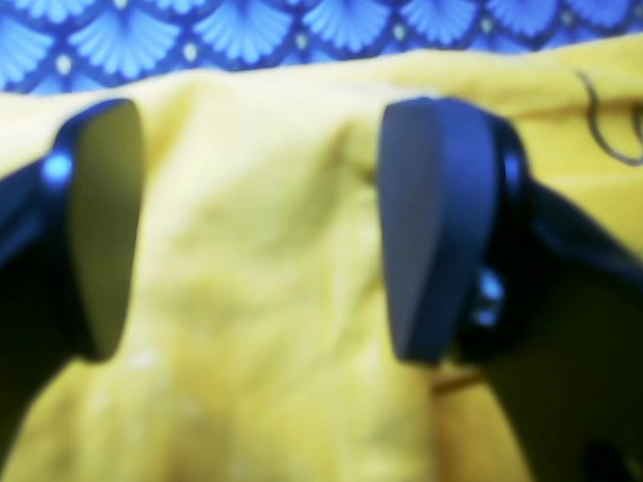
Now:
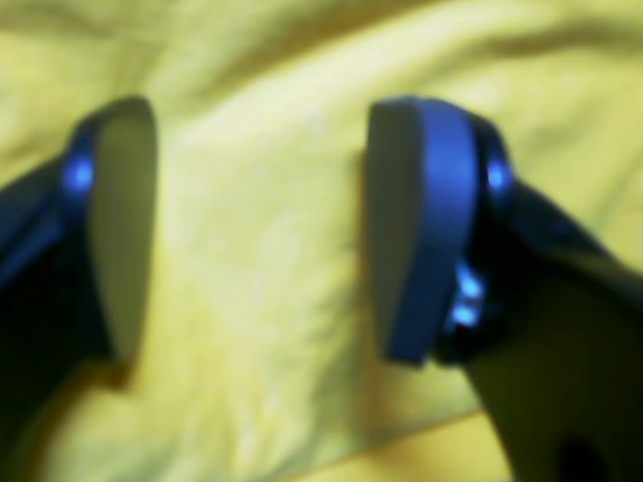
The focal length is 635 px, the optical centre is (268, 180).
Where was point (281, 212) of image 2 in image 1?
[145, 442]
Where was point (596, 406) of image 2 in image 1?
on the gripper
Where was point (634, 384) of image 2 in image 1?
on the gripper
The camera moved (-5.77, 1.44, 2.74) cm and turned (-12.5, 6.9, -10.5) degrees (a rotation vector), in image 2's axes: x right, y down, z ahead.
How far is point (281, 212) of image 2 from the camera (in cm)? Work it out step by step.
In image 1: (145, 442)
Lens distortion: small
Without the rotation = (145, 442) rotated by (12.5, -6.9, 10.5) degrees = (41, 265)
Parallax in x = 41 - 281 = -240 px
Pixels from centre = 41 - 268 = -227 px
Depth = (focal length * move right - pixels from centre * move ahead) / parallax = (635 * (-5.77) - (-227) * 2.74) / (-240) = (-3663.95 - (-621.98)) / (-240) = -3041.97 / (-240) = 12.7 cm
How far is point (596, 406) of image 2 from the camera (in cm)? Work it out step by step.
In image 1: it moves with the camera, so can't triangulate
Depth by eye ~ 7.1 cm
